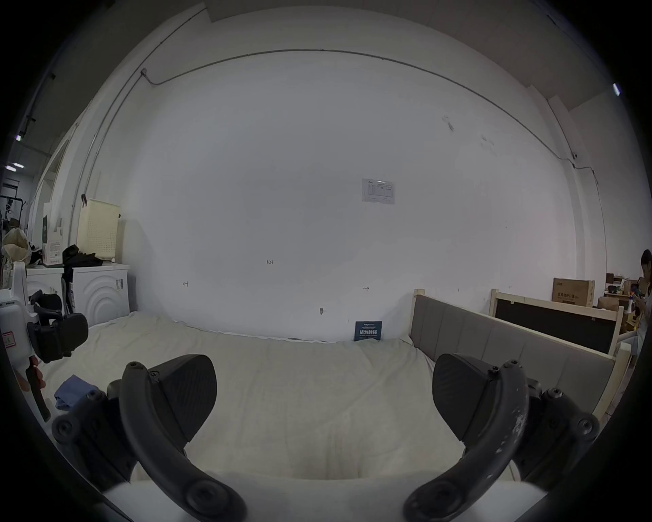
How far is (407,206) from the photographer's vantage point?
1.197 meters

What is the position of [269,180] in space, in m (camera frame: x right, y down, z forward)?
(-0.372, -0.529, 1.151)

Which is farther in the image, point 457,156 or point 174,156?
point 457,156

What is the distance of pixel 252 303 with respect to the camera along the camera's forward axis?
114.2 centimetres

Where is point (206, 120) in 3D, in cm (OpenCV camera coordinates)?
(-99.8, -117.7, 111.0)

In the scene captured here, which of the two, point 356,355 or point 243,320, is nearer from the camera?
point 356,355

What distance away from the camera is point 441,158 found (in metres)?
1.216

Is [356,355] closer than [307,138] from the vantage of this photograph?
Yes

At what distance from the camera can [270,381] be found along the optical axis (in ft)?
2.041

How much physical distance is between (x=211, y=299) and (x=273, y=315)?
452 millimetres

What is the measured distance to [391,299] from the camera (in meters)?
1.185

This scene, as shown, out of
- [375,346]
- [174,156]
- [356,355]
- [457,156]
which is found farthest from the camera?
[457,156]

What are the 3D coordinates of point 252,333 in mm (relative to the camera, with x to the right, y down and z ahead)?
(-480, 469, 1135)

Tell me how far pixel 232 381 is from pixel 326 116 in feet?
5.488

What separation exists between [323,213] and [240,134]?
2.907 ft

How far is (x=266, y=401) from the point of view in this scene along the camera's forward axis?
1.659 feet

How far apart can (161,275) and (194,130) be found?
1.211 metres

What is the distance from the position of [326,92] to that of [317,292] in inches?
61.24

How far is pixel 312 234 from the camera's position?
3.829ft

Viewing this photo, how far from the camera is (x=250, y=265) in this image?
114.6cm

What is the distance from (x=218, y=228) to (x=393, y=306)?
1259mm

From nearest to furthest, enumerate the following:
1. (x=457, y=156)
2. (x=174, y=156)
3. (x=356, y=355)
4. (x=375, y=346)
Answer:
(x=356, y=355), (x=375, y=346), (x=174, y=156), (x=457, y=156)

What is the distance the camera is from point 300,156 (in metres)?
1.161
